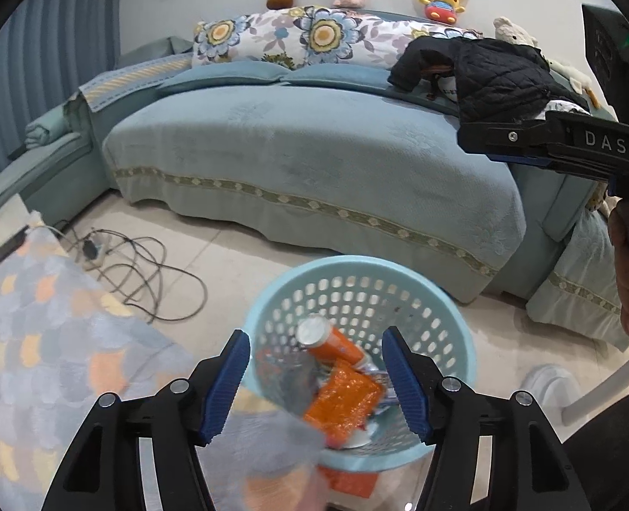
The camera sees the spot at pixel (507,383) at a depth of 503 millimeters.
From the look of it, the spot at pixel (333,274) is 361 millimeters from the camera.
The spot at pixel (507,383) lies at a distance from the spot at pixel (147,119) of about 1403 millimeters.
The distance between the camera and the spot at pixel (312,101) comes out to 659 millimeters.
Of the spot at pixel (395,148) and the spot at pixel (468,436), the shallower in depth is the spot at pixel (468,436).
The distance from the camera to the spot at pixel (251,375) is 230 millimeters.
The 3D distance between the spot at pixel (395,148) and the spot at pixel (468,436) comes to 559 millimeters.
